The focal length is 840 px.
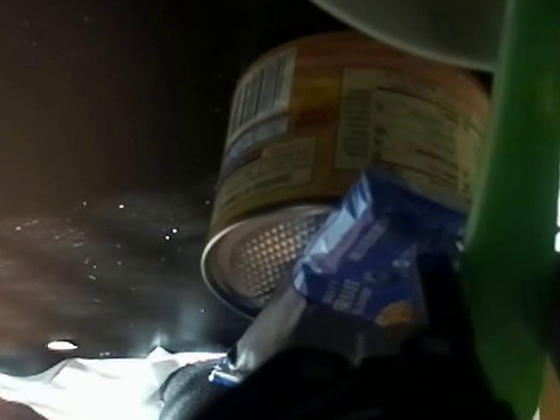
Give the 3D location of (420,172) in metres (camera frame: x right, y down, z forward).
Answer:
(0.036, -0.009, 0.209)

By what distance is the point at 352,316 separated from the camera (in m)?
0.228

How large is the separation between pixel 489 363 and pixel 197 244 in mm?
226

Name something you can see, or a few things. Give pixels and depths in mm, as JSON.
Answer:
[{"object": "green spoon", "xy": [530, 55], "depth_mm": 143}]

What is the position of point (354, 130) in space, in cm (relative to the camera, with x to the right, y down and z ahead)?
(1.9, -2.0, 21.2)

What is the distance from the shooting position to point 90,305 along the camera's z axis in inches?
17.07

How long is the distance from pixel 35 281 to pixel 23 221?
2.29 inches

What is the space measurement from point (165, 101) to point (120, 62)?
2.1cm

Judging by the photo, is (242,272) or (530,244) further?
(242,272)

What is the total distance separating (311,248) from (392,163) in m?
0.030

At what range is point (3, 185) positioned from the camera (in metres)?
0.340

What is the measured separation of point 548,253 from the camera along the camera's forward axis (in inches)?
5.86

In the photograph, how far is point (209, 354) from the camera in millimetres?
465

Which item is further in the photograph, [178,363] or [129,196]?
[178,363]

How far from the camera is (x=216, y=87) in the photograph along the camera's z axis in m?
0.269

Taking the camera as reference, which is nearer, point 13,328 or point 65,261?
point 65,261

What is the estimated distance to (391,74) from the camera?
0.222 metres

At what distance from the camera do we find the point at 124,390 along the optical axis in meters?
0.508
